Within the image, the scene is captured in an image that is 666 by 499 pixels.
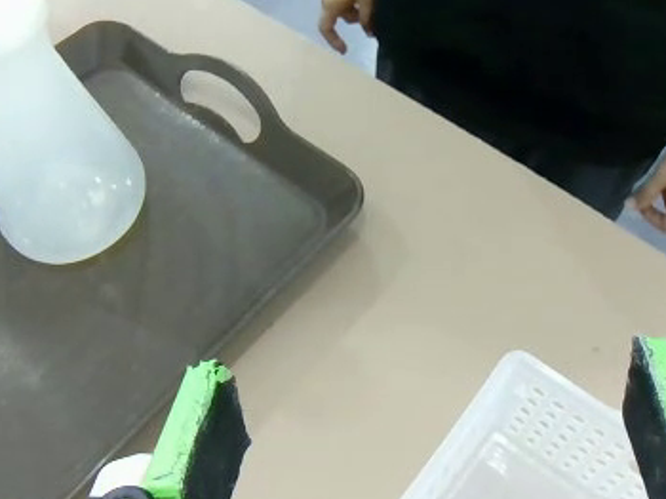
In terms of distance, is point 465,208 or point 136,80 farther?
point 136,80

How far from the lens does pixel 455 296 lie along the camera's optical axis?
1.376ft

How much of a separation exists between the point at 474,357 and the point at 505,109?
289mm

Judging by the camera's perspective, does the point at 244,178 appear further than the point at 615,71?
No

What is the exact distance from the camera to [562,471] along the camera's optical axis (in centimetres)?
35.5

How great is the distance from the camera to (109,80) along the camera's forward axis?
516 mm

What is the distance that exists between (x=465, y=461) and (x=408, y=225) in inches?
6.42

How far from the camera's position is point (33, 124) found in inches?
13.51

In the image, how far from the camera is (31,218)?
387 mm

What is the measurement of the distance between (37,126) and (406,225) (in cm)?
23.6

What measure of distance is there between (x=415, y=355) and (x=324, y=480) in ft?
0.30

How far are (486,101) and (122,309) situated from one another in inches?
14.73

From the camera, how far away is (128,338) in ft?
1.31

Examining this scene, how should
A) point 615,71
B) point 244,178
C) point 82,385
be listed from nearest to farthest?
point 82,385 < point 244,178 < point 615,71

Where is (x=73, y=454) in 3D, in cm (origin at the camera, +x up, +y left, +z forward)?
(-11.6, 14.9, 36.3)

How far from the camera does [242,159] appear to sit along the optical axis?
1.550ft

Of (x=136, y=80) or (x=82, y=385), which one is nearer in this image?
(x=82, y=385)

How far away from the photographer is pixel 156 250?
1.423 feet

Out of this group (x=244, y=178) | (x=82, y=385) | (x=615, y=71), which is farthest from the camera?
(x=615, y=71)

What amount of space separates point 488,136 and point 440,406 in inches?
13.41

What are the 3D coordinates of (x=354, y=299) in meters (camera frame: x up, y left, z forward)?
(-0.031, -0.013, 0.418)

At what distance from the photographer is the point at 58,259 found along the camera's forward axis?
1.342 feet

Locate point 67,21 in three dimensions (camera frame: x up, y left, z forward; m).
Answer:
(0.196, 0.240, 0.562)
